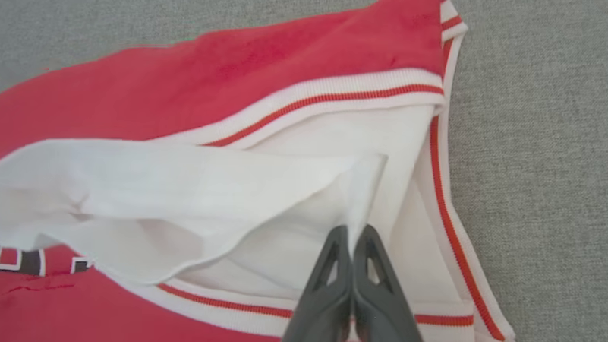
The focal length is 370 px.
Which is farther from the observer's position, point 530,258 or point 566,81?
point 566,81

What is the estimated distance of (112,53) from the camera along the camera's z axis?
0.224 meters

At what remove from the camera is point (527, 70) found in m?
0.164

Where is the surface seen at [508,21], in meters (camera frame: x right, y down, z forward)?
(0.098, -0.072, 0.176)

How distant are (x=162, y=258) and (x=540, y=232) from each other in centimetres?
15.6

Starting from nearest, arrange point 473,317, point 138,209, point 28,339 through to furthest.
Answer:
point 473,317, point 138,209, point 28,339

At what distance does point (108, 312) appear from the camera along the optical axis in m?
0.180

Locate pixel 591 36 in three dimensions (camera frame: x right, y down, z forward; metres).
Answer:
(0.133, -0.064, 0.162)

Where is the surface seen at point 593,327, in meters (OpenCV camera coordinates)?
(0.112, 0.060, 0.122)

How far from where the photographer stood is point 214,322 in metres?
0.157

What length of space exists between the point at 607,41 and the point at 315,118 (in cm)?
14.0

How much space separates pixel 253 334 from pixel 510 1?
0.648ft

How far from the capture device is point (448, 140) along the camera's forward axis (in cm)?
16.3

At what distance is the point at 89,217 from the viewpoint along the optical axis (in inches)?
6.74

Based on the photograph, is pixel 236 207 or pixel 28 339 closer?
pixel 236 207

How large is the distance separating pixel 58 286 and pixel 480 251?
0.200 meters

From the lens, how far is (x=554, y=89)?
0.517 feet

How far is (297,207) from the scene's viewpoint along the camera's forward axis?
5.78 inches

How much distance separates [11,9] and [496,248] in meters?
0.338

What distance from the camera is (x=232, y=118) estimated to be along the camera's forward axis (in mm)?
176

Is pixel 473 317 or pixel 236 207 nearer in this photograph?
pixel 473 317

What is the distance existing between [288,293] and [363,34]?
0.376 ft

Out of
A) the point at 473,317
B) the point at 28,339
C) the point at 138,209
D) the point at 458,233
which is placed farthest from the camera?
the point at 28,339
